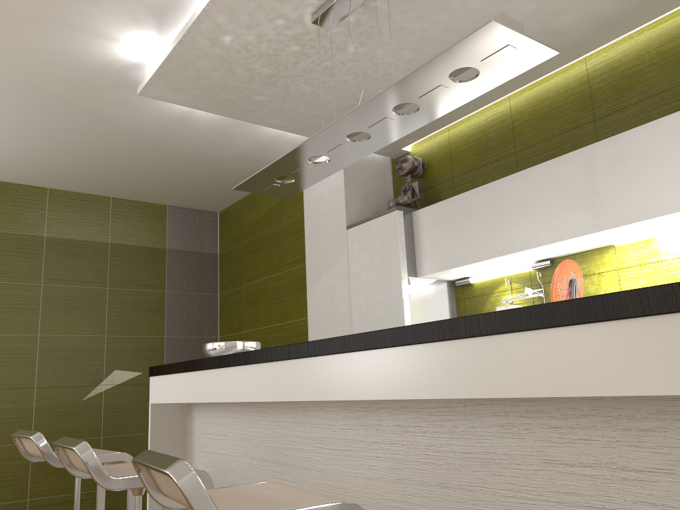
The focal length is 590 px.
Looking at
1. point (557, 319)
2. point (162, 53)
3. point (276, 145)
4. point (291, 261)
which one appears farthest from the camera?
point (291, 261)

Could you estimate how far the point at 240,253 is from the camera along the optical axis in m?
5.49

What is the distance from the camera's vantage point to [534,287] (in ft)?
11.2

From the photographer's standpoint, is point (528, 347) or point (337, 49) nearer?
point (528, 347)

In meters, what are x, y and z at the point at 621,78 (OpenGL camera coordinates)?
(1.48, 0.93, -3.10)

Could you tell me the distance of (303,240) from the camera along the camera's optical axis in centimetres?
460

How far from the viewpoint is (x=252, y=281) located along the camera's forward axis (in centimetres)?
523

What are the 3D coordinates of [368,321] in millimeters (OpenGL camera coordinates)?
(186, -439, -3877)

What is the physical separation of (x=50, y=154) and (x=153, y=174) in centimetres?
79

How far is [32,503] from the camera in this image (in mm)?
4505

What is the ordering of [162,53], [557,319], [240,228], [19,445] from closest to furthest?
[557,319] → [19,445] → [162,53] → [240,228]

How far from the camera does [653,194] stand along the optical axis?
8.45 ft

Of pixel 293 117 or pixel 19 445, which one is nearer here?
pixel 19 445

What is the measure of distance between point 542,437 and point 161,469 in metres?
0.91

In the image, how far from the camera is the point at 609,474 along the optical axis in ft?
4.34

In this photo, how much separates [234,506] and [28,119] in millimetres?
3401

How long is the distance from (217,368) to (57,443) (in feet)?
2.36

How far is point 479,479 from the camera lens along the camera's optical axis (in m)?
1.61

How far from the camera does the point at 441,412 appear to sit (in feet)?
5.74

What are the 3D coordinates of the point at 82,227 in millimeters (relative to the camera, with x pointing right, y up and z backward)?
(-2247, 241, -5142)

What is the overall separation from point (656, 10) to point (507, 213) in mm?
1184

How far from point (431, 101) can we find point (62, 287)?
12.9ft

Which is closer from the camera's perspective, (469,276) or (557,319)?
(557,319)
